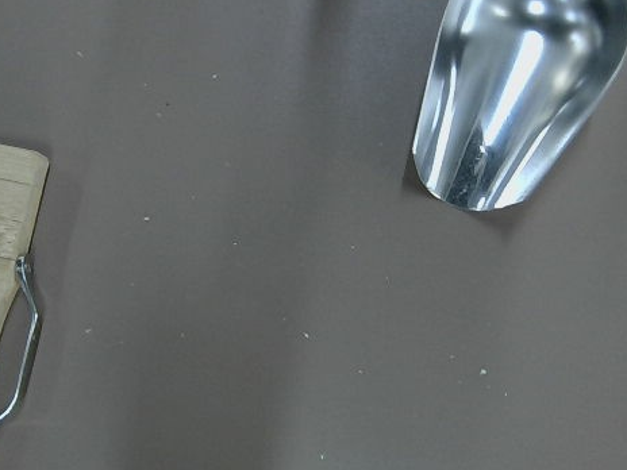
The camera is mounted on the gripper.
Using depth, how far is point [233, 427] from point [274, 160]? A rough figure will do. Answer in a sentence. distance from point [233, 427] to point [274, 160] is roughly 16 centimeters
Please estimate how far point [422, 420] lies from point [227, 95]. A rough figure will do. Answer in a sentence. Between point [422, 420] and point [227, 95], the distance is 22 centimeters.
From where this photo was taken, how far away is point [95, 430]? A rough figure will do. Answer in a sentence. From the viewpoint of this photo, point [95, 430] is 35 centimeters away.
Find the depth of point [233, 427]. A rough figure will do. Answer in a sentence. From the viewpoint of this photo, point [233, 427] is 35 centimeters away.
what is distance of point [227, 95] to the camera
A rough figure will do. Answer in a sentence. Relative to the camera, point [227, 95] sits at a depth of 38 centimeters.
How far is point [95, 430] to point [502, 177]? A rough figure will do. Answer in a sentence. distance from point [95, 430] to point [502, 177] is roughly 27 centimeters
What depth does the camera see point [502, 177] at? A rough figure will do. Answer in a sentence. The distance between the lens and point [502, 177] is 35 centimeters.
